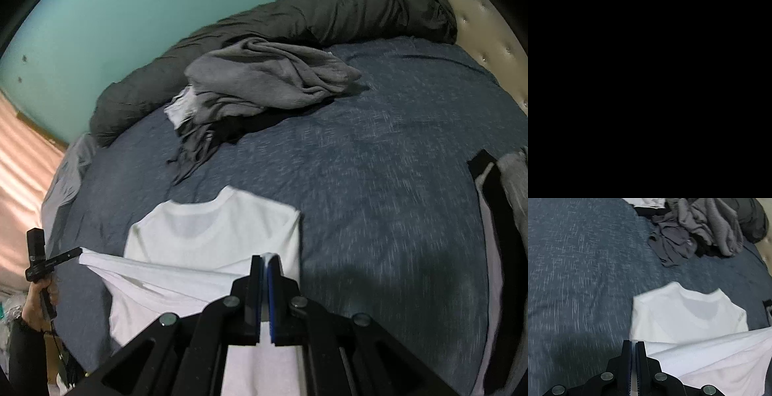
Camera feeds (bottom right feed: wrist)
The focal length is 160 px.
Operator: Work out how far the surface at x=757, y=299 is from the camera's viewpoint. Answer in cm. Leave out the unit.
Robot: 55.5
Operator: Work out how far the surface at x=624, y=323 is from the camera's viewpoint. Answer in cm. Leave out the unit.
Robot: 23.0
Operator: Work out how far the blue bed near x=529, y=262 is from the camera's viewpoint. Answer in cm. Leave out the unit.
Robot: 18.5
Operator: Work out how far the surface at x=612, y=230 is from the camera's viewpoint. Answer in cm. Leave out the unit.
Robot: 30.0
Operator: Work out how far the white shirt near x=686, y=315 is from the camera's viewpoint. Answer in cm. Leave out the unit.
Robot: 29.5
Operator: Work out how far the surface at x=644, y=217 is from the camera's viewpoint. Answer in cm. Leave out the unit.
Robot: 38.3
